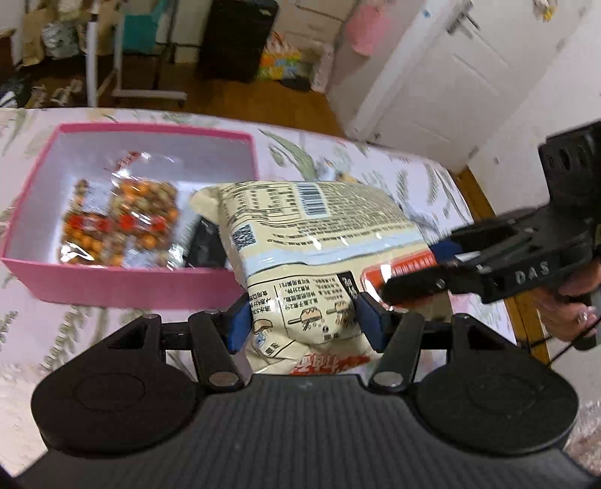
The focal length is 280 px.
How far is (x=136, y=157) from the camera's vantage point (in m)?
0.330

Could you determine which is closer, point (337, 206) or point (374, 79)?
point (337, 206)

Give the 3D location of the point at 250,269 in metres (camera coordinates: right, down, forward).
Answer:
(-0.028, 0.020, 0.146)

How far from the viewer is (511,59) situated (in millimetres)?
1031

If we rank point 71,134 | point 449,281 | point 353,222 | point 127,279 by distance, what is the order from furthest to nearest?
1. point 71,134
2. point 127,279
3. point 353,222
4. point 449,281

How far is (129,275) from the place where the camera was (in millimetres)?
210

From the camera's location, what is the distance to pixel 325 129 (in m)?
1.473

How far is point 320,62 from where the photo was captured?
1.561m

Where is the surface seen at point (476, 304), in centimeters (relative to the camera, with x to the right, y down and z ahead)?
(35.3, 14.7, 47.9)

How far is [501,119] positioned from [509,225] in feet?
6.046

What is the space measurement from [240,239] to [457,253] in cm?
17.3

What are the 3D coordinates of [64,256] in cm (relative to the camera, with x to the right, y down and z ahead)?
(-28.4, 2.9, 24.0)

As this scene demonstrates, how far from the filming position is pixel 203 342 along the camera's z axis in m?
0.080

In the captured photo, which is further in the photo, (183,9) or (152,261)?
(183,9)

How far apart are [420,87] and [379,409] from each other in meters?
1.555

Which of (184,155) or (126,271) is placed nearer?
(126,271)

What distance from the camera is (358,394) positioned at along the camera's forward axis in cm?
5.4

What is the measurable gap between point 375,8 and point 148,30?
117.6 centimetres

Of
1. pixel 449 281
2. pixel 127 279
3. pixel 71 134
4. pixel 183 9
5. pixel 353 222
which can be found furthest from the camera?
pixel 183 9

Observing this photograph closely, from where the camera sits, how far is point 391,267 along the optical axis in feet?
0.589

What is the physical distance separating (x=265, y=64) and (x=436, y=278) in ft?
5.633

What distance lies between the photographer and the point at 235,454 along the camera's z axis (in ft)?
0.123

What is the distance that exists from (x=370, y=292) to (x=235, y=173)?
304mm
